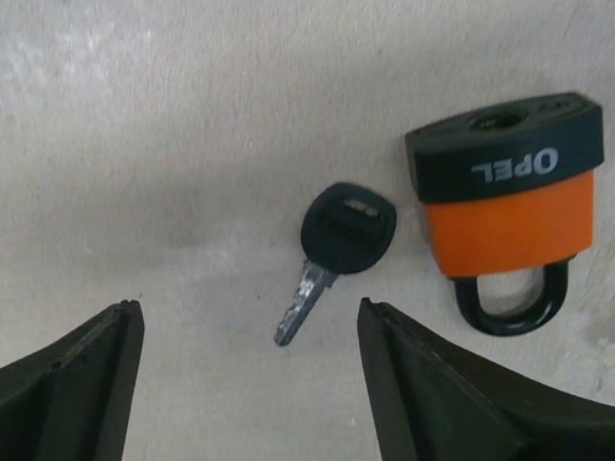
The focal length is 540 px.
* **gripper opening for the padlock (cm):** 4
